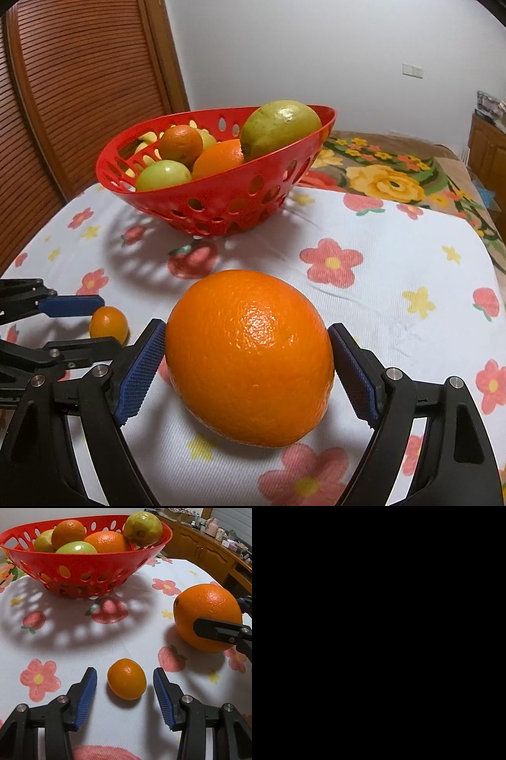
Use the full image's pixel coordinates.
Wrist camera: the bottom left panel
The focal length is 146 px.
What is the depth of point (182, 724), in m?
0.061
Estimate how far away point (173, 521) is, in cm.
126.1
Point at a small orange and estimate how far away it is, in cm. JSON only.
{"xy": [127, 678], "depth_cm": 10.5}
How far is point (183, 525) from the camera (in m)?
1.213
